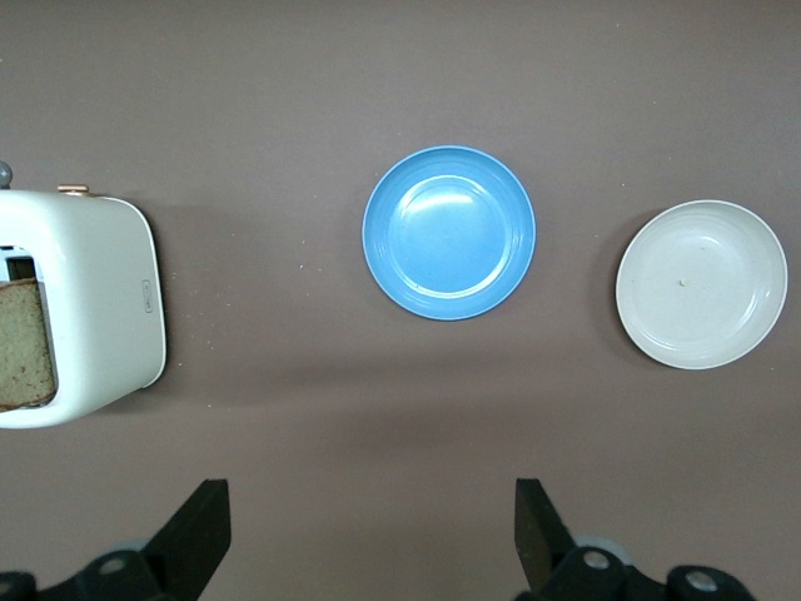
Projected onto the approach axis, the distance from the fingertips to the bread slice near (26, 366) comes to 10.2in.
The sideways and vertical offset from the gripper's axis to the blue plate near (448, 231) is 2.4in to the right and 4.5in up.
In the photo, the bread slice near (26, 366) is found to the left of the gripper.
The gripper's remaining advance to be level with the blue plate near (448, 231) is 16.4in.
